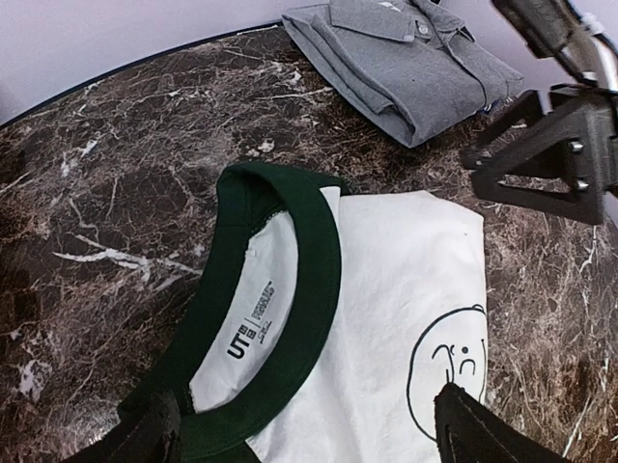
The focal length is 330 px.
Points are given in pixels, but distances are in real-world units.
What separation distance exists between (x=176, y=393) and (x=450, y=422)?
14.9 centimetres

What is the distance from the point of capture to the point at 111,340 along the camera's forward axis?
18.5cm

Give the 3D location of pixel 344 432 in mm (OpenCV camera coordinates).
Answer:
(24, 110, 158)

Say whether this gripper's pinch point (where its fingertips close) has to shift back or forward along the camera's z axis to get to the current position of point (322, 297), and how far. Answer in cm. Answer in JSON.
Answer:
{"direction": "forward", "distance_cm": 9.3}

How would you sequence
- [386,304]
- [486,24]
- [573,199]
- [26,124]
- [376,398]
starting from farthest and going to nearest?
[486,24] > [26,124] > [386,304] > [376,398] > [573,199]

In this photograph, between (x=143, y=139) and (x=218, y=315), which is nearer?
(x=218, y=315)

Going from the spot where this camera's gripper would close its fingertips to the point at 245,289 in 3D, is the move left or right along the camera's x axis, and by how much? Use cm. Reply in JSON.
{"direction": "left", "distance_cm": 3.5}

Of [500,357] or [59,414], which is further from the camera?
[500,357]

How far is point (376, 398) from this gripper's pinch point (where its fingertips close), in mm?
98

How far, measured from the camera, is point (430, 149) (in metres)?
0.32

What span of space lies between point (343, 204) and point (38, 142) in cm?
27.8

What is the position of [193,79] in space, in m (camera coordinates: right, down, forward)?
(-0.108, -0.154, 0.297)

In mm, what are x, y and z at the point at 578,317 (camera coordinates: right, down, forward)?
(318, 97, 276)

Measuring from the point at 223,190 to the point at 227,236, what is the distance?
0.113 ft

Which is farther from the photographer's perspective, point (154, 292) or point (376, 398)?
point (154, 292)

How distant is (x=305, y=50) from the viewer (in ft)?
1.10

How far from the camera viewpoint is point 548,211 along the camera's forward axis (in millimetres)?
144

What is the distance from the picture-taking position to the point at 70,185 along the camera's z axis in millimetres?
223

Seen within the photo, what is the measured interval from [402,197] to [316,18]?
0.785 feet

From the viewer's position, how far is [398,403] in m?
0.17

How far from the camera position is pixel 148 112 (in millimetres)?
269

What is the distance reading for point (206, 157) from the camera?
0.26m

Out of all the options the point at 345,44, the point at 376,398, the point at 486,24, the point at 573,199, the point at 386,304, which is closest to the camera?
the point at 573,199

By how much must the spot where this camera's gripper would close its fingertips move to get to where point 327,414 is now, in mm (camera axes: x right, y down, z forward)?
(13, 46, 72)

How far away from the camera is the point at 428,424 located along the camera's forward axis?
0.17 m

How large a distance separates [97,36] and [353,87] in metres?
0.27

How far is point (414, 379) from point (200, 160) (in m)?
0.23
